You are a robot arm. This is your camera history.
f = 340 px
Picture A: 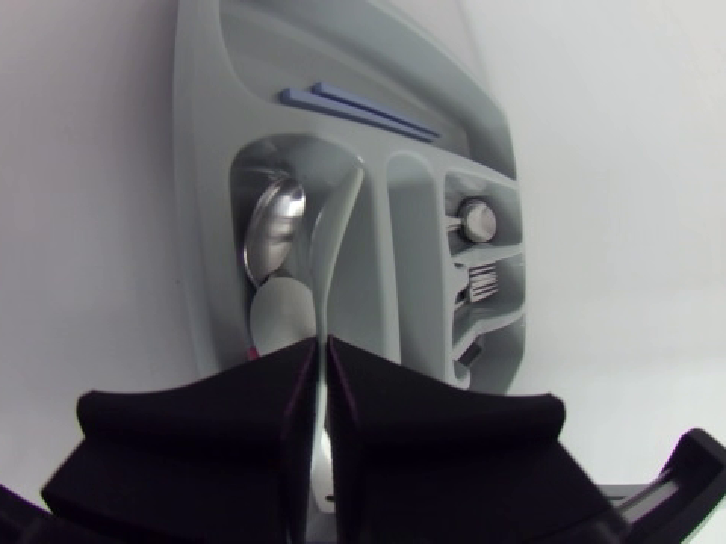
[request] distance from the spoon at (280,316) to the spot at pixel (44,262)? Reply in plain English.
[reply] A string stretched from the spoon at (280,316) to the spot at pixel (44,262) would measure 7.5cm.
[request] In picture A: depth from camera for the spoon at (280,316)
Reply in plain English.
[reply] The image puts the spoon at (280,316) at a depth of 10.5cm.
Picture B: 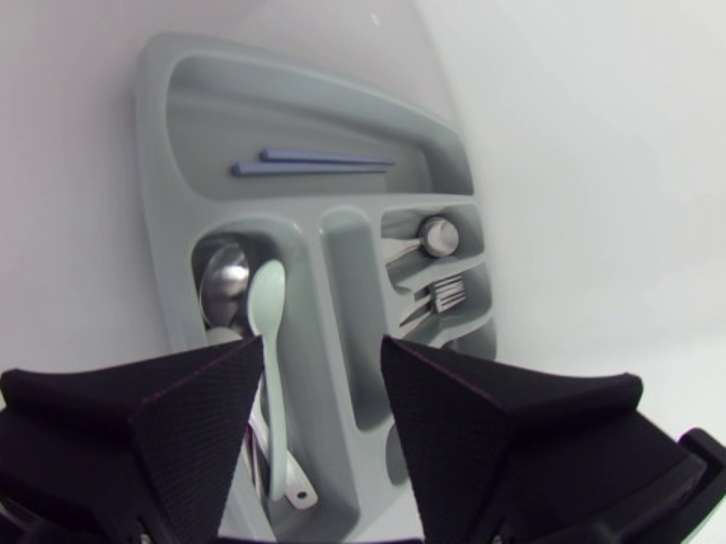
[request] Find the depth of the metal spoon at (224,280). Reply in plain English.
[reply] Seen from the camera, the metal spoon at (224,280) lies at a depth of 14.3cm.
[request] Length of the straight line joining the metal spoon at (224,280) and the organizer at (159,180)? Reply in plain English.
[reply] Measured point to point, the metal spoon at (224,280) and the organizer at (159,180) are 5.5cm apart.
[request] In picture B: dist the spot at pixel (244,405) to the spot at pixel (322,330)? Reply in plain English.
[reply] The distance of the spot at pixel (244,405) from the spot at pixel (322,330) is about 6.2cm.
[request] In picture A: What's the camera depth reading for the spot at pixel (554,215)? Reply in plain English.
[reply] The camera sees the spot at pixel (554,215) at a depth of 57.5cm.
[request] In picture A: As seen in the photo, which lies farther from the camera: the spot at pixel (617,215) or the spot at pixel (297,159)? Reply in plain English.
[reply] Between the spot at pixel (617,215) and the spot at pixel (297,159), the more distant from the lens is the spot at pixel (617,215).
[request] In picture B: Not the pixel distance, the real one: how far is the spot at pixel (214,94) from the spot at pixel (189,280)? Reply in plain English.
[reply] Taking depth into account, the spot at pixel (214,94) and the spot at pixel (189,280) are 10.5cm apart.
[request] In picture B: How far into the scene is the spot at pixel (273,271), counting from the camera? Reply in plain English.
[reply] Looking through the camera, the spot at pixel (273,271) is about 15.5cm away.
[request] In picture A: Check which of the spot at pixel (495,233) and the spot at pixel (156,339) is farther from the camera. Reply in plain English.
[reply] Between the spot at pixel (495,233) and the spot at pixel (156,339), the object deeper in the scene is the spot at pixel (495,233).
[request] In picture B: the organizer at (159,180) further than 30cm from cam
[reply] No
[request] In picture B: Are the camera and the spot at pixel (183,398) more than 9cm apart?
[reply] No
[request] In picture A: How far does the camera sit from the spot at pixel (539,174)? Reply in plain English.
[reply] From the look of it, the spot at pixel (539,174) is 57.4cm from the camera.
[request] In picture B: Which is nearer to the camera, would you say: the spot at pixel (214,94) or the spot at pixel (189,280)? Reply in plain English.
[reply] Comparing the spot at pixel (214,94) with the spot at pixel (189,280), the nearer to the camera is the spot at pixel (189,280).
